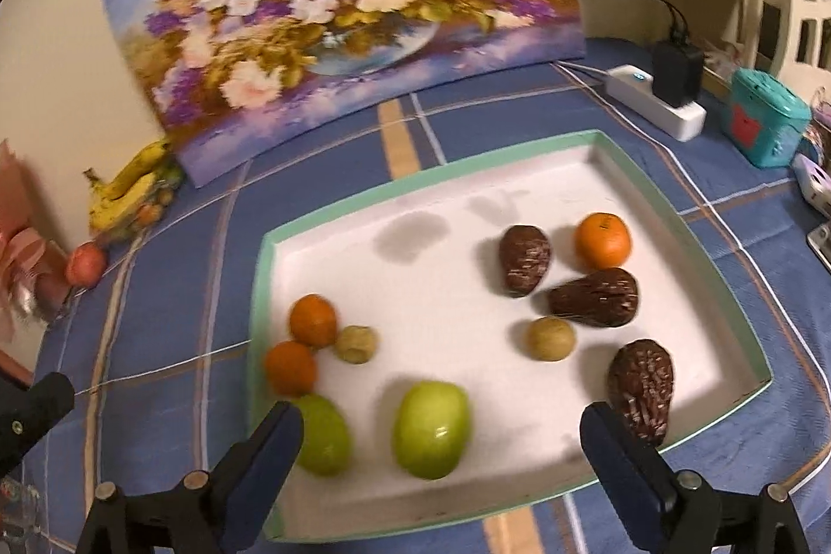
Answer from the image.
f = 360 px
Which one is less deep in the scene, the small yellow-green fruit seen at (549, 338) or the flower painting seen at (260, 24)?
The small yellow-green fruit.
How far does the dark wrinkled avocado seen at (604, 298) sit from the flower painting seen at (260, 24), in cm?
47.0 cm.
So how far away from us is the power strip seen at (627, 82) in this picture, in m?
0.295 m.
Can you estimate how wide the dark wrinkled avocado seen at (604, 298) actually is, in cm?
3.0 cm.
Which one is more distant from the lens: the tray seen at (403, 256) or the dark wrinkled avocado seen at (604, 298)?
The tray.
